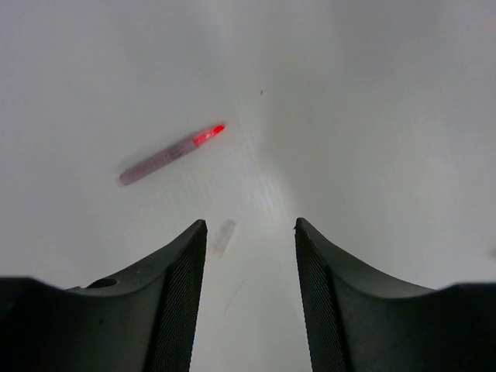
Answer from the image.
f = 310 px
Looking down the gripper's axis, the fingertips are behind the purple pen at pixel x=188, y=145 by 9.9 centimeters.
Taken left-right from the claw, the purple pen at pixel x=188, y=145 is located 4.9 centimeters left.
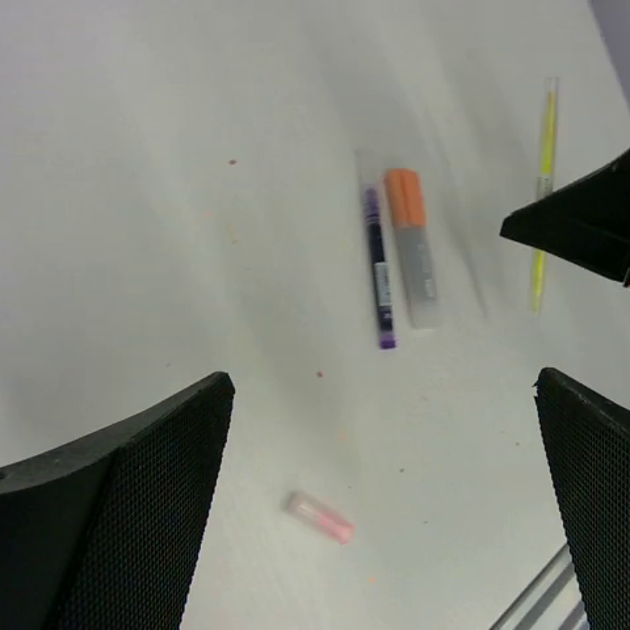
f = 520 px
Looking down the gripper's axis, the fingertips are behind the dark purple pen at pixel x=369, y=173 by 23.3 centimeters.
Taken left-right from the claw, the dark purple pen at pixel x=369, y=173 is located 1.0 centimeters left.
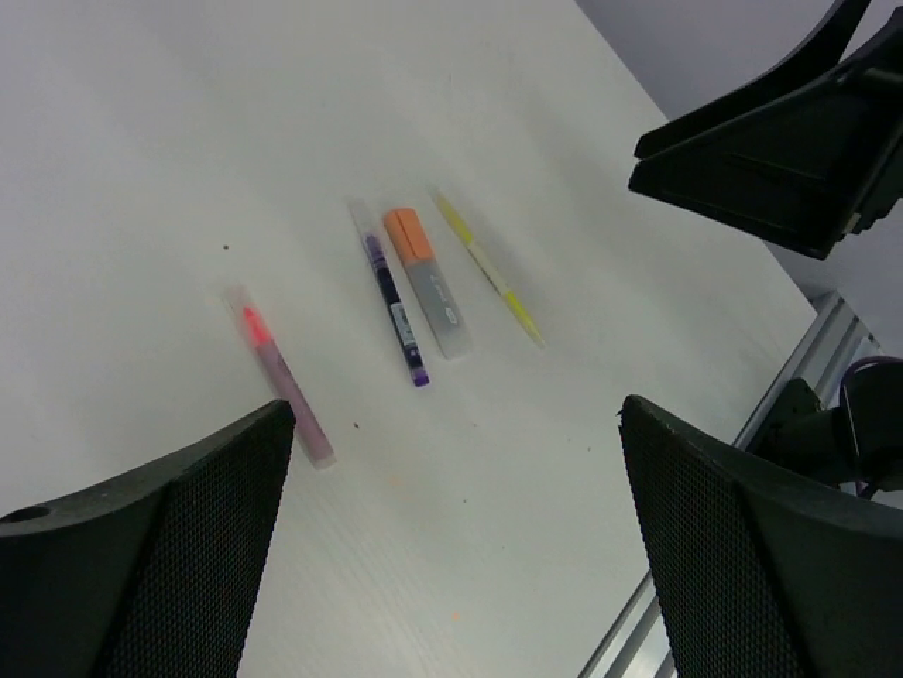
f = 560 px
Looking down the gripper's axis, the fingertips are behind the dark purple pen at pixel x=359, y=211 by 24.8 centimeters.
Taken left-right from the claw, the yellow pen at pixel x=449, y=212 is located 0.6 centimeters left.
